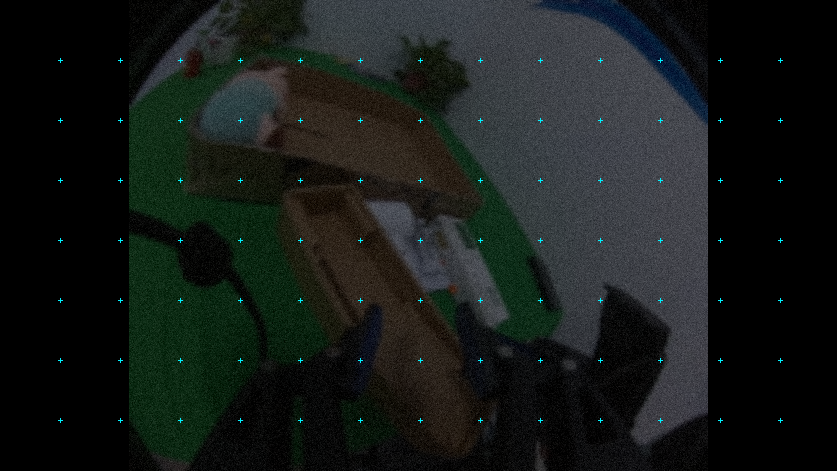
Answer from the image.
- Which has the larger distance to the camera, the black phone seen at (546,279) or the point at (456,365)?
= black phone seen at (546,279)
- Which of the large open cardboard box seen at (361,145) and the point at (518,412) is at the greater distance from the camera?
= large open cardboard box seen at (361,145)
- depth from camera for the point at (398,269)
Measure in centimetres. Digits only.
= 20.2
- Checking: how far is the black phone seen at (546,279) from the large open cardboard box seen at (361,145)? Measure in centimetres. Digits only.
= 55.3
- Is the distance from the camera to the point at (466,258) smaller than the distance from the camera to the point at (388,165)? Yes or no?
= yes
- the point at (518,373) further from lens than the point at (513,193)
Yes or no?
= no
